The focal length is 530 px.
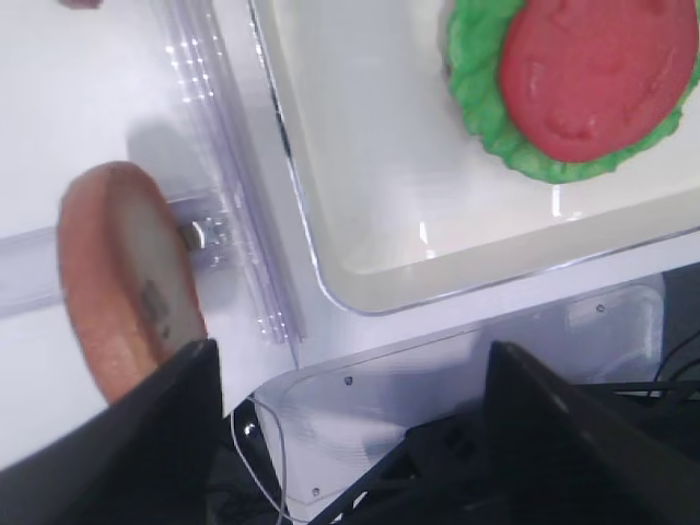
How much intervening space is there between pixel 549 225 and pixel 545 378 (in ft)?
0.64

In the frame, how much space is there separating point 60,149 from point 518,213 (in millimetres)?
211

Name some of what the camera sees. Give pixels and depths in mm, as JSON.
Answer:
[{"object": "tray", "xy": [361, 197], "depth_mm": 253}]

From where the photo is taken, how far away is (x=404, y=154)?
0.25m

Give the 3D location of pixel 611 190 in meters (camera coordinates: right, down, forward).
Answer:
(0.134, -0.024, 0.277)

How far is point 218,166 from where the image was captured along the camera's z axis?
0.23 m

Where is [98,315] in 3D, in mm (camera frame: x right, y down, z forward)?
(-70, 21, 149)

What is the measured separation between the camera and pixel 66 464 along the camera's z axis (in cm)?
7.2

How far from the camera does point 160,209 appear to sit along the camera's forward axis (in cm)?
20.4

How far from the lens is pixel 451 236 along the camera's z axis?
0.885 feet

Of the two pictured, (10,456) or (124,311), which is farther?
(10,456)

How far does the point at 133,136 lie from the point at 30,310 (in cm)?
9.3

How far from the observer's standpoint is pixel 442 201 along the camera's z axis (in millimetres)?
261

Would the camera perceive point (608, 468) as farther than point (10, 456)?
No

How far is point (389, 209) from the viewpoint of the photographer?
25.8 centimetres

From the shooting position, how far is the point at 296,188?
23.8 centimetres

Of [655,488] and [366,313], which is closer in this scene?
[655,488]

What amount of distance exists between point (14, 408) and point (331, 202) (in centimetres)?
18.1
